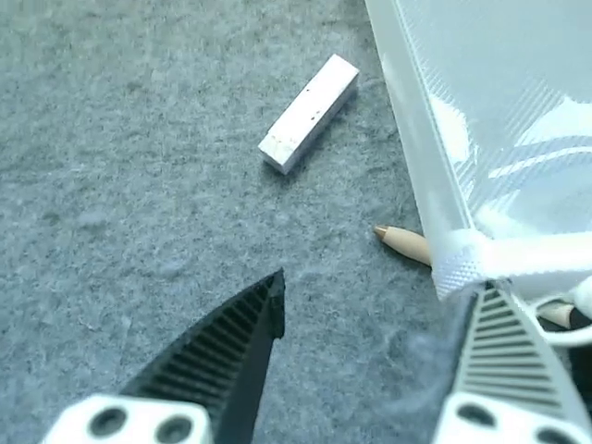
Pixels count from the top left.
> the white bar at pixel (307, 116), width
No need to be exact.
approx. 2 centimetres
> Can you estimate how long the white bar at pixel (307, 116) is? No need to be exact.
approx. 6 centimetres
